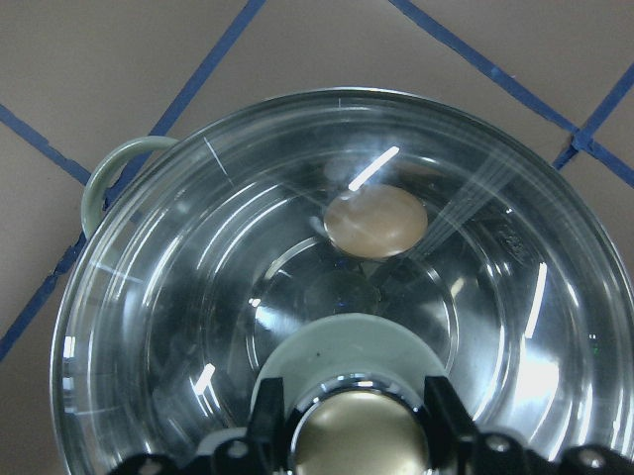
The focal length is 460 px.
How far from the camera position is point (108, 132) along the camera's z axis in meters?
0.34

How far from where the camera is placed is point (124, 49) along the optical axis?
33.4 cm

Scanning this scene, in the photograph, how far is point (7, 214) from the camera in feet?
1.12

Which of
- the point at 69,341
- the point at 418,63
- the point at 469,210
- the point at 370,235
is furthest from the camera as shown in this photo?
the point at 418,63

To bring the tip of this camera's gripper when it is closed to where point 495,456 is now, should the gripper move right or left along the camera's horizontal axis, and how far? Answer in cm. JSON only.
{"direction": "right", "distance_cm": 2.9}

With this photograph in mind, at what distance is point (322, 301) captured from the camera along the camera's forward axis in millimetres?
293

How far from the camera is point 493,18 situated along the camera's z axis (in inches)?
12.84

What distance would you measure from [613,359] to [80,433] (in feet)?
0.75

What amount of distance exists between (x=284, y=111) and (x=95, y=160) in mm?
205

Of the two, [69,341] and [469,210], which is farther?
[469,210]

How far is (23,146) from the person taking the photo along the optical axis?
0.34 metres

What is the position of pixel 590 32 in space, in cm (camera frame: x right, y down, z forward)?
(19.3, -14.6, 32.4)

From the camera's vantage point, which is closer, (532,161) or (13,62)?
(532,161)

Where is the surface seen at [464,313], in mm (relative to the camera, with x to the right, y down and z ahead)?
(89, 47, 284)

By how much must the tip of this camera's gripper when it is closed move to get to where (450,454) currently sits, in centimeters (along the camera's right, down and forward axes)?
(2.4, 0.1, -3.5)

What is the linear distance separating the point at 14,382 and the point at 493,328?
344 millimetres

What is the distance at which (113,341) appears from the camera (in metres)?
0.21

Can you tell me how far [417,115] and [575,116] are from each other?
19.3cm

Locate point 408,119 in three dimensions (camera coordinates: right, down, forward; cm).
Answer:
(3.9, -5.1, 19.9)

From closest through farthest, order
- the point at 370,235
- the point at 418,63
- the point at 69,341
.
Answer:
1. the point at 69,341
2. the point at 370,235
3. the point at 418,63

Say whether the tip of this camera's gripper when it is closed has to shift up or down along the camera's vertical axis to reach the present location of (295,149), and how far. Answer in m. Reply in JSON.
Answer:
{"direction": "up", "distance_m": 0.098}

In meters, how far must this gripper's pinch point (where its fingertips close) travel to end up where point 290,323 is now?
0.14

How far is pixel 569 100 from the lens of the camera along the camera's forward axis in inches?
12.84

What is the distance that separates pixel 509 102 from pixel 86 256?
0.947ft

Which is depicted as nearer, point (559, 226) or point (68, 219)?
point (559, 226)

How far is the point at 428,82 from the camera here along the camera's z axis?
32.9 centimetres

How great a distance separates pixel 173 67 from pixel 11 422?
0.956ft
